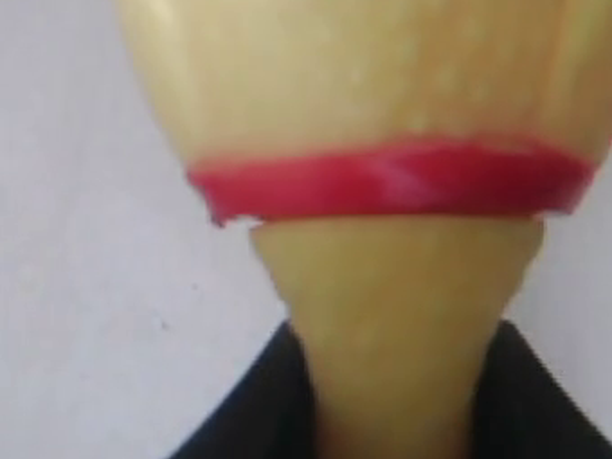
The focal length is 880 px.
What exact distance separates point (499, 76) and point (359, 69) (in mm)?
15

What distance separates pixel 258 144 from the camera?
0.096 meters

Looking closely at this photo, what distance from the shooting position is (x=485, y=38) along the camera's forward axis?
0.290 feet

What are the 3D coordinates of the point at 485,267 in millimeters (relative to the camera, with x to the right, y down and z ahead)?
(20, 4, 97)

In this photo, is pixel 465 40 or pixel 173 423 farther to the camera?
pixel 173 423

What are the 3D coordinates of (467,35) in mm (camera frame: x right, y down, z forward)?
(16, -20, 88)

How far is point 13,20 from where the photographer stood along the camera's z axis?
21.6 centimetres

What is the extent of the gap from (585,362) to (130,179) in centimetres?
10.9

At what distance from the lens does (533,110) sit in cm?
9.2

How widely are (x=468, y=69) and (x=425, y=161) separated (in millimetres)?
10

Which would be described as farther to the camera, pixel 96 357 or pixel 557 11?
pixel 96 357

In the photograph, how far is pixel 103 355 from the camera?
210 mm

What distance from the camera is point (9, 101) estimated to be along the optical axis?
0.709ft

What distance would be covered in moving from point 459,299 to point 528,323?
9.9 centimetres

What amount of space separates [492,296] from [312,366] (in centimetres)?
2.2

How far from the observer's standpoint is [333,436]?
104 millimetres

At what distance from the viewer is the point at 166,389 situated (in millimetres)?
206

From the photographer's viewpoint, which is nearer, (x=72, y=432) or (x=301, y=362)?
(x=301, y=362)

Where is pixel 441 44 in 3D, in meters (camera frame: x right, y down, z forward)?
(0.014, -0.019, 0.088)

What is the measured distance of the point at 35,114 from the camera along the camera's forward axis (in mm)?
214

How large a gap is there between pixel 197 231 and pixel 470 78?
12.4cm
